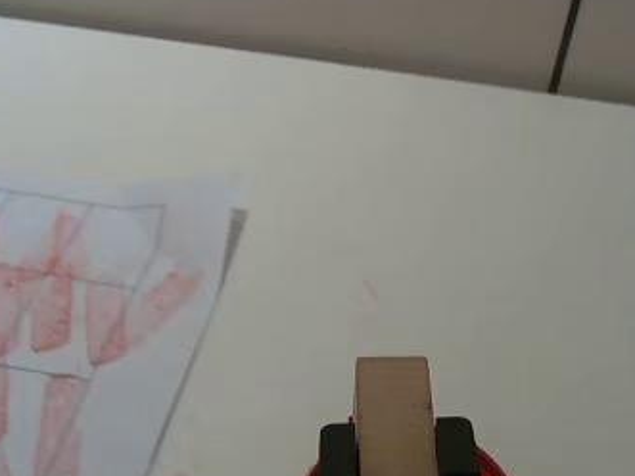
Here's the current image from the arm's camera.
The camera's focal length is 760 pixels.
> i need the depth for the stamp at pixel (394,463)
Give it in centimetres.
Approximately 16.0 cm.
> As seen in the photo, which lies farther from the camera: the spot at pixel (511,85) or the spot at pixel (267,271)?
The spot at pixel (511,85).
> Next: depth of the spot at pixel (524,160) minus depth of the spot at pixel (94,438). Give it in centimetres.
Approximately 7.7 cm.
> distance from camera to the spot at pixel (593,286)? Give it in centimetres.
Approximately 29.0 cm.
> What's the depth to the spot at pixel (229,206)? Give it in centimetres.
Approximately 31.6 cm.
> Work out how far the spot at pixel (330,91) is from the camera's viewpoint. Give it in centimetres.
Approximately 36.3 cm.
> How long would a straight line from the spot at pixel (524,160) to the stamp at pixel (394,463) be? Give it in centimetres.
Approximately 20.5 cm.
